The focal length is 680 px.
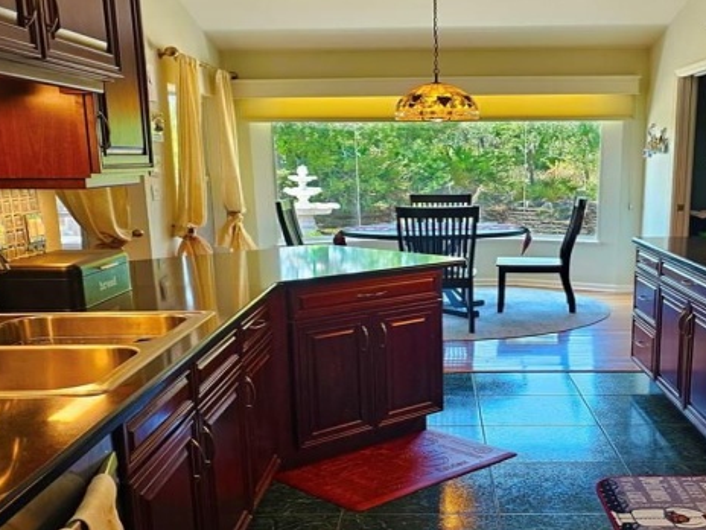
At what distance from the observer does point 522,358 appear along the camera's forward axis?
4490 millimetres

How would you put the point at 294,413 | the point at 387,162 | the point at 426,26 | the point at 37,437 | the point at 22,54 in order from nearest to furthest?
the point at 37,437 → the point at 22,54 → the point at 294,413 → the point at 426,26 → the point at 387,162

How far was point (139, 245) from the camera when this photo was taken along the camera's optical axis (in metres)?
4.52

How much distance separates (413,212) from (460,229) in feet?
1.27

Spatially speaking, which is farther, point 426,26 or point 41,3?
point 426,26

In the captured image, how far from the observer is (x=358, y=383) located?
118 inches

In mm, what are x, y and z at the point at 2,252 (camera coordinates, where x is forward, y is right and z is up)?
(2413, -1159, 40)

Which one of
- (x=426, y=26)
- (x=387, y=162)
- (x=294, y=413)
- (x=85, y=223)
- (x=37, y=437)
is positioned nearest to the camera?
(x=37, y=437)

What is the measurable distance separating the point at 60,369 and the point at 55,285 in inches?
16.1

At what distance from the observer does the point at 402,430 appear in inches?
128

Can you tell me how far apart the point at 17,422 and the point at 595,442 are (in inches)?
102

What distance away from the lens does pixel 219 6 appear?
5.41m

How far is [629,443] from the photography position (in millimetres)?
3098

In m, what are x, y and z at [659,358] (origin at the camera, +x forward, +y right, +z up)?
(3.42, 1.61, -0.49)

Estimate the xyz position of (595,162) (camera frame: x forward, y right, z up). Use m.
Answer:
(6.72, 2.46, 1.04)

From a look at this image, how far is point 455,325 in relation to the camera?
5355 millimetres

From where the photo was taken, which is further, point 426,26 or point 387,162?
point 387,162

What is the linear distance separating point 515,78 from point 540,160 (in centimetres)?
100

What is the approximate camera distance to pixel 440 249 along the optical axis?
5205mm

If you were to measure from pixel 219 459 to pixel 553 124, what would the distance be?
5.59m

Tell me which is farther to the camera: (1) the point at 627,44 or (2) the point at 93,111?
(1) the point at 627,44

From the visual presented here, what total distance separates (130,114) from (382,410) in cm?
162

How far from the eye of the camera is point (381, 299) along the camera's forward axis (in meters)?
2.97
